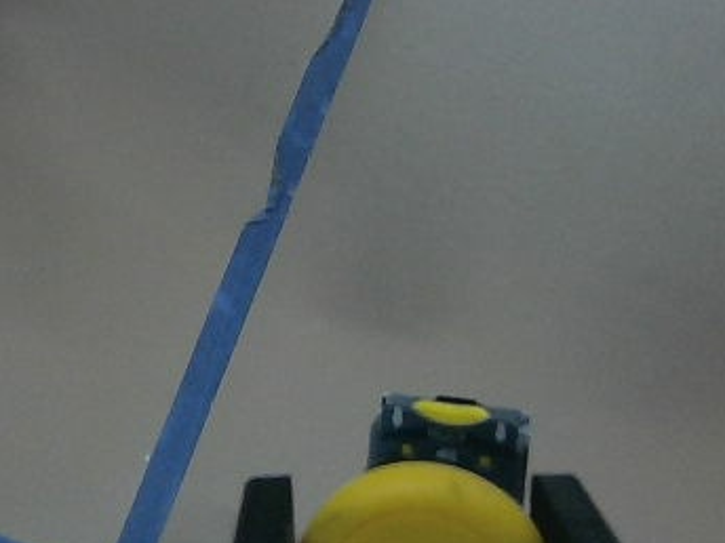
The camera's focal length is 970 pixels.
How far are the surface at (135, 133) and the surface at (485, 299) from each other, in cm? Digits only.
10.7
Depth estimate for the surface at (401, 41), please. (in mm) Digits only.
274
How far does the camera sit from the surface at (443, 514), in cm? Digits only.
14.5
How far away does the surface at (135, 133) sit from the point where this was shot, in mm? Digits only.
263
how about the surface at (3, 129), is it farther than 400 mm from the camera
no
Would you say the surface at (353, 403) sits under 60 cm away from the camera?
yes
